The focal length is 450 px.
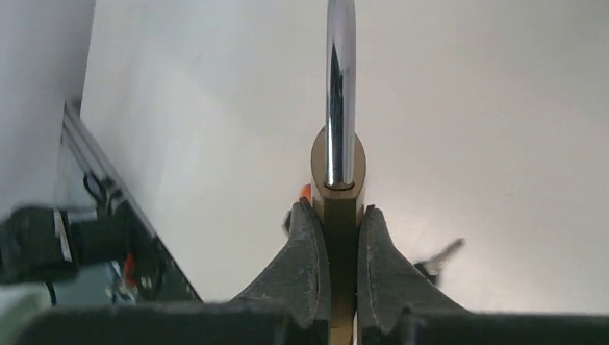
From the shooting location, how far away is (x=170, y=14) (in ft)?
1.684

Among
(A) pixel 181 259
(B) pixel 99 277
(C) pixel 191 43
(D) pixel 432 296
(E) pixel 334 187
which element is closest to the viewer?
(D) pixel 432 296

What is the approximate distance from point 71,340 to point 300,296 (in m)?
0.047

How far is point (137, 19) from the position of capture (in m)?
0.577

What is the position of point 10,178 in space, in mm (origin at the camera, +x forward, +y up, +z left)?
(825, -10, 503)

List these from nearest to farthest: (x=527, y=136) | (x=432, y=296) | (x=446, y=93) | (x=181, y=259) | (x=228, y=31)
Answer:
(x=432, y=296) < (x=527, y=136) < (x=446, y=93) < (x=228, y=31) < (x=181, y=259)

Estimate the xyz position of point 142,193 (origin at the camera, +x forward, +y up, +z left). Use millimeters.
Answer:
(601, -26, 206)

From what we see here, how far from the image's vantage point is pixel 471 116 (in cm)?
25.5

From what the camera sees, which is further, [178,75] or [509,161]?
[178,75]

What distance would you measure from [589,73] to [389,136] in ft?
0.418

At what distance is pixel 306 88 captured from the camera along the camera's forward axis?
35.7 centimetres

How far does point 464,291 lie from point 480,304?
0.039 ft

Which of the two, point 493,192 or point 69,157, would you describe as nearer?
point 493,192

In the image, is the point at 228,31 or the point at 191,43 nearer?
the point at 228,31

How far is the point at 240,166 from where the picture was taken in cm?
43.1

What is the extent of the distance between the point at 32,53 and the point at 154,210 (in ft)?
1.187

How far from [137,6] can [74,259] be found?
31.2cm

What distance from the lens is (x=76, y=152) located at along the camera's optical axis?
0.768m

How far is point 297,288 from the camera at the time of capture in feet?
0.267

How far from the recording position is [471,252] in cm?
26.1

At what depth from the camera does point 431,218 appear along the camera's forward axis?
0.919ft

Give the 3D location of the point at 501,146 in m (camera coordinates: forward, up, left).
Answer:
(0.242, 0.015, -0.111)

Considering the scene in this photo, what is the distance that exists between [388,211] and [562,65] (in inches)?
5.56
